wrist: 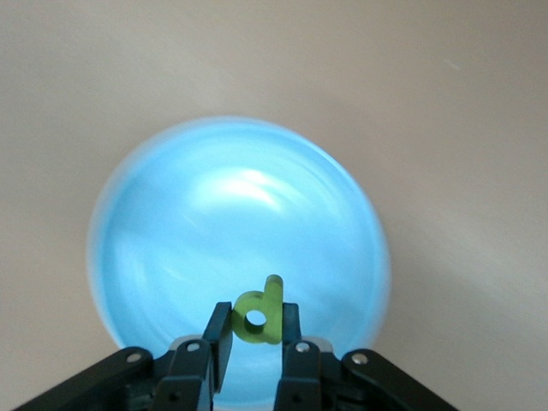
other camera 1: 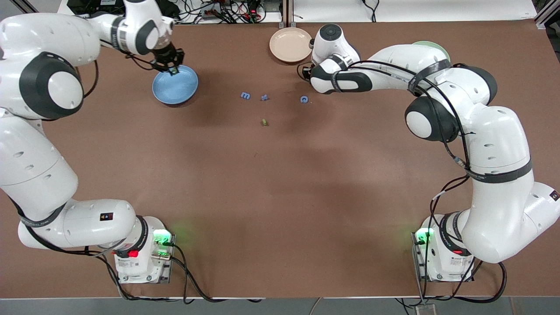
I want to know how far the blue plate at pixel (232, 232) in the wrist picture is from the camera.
~24.1 cm.
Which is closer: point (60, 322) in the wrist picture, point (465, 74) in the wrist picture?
Point (465, 74) in the wrist picture.
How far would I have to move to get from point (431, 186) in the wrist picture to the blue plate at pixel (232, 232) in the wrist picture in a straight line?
~14.5 cm.
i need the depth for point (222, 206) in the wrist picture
~24.0 cm.
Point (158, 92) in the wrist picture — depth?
~23.8 cm.
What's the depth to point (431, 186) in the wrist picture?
~23.4 cm.
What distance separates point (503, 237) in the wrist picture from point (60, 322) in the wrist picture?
~34.1 cm.
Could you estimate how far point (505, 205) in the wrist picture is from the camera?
~23.2 cm.
